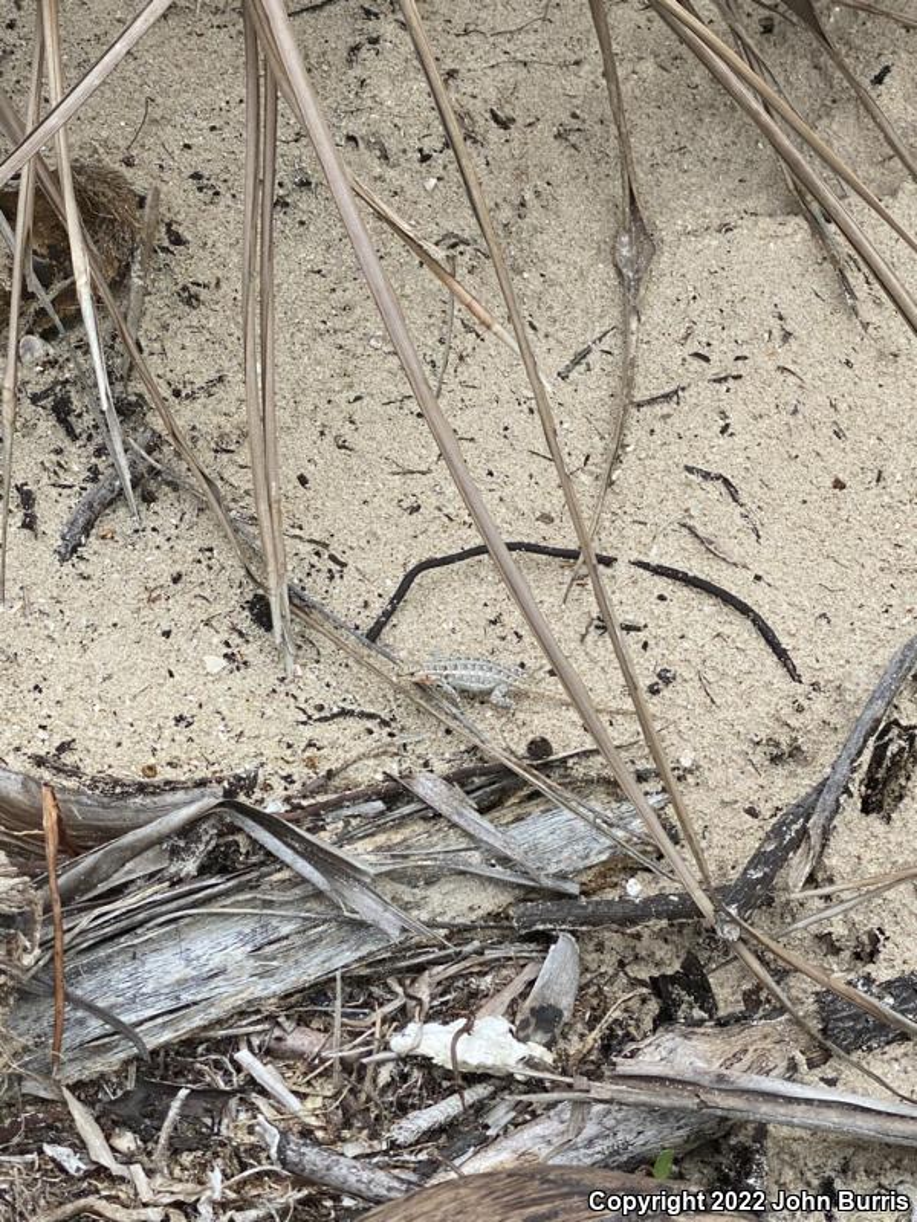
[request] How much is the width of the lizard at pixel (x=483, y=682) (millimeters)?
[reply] Roughly 24 mm.
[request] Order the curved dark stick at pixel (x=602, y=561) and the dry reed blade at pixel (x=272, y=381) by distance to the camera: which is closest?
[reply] Pretty sure it's the dry reed blade.
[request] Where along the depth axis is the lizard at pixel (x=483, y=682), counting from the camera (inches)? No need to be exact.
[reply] 46 in, roughly.
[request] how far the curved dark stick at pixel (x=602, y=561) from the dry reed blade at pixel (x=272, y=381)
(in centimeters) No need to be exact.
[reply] 29 cm
